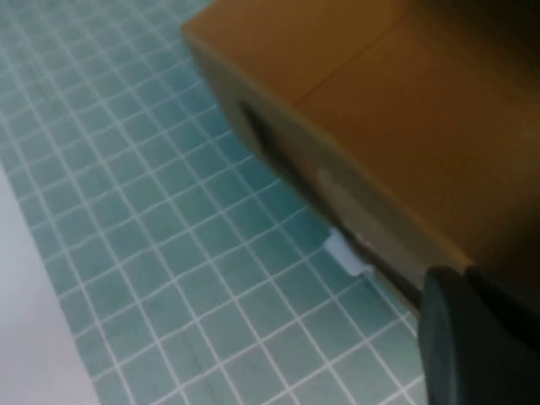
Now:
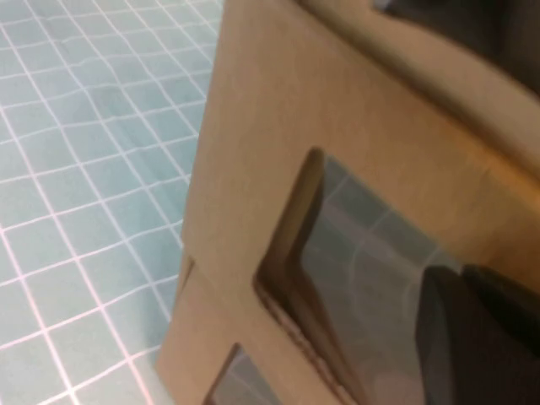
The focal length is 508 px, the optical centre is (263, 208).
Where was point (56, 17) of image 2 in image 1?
out of view
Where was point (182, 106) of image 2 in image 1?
out of view
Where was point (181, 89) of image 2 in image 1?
out of view
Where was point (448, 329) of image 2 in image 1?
on the gripper
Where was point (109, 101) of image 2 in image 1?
out of view
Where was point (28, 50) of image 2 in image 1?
out of view
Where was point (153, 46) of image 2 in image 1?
out of view
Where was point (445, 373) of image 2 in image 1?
on the gripper
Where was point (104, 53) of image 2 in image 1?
out of view
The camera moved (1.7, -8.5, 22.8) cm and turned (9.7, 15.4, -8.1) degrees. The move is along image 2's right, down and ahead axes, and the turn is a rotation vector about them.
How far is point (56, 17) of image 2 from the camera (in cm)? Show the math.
Match in image 1: out of view, so can't triangulate
Depth ≈ 64.1 cm
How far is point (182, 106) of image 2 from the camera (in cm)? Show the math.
Match in image 1: out of view, so can't triangulate
Depth ≈ 56.8 cm
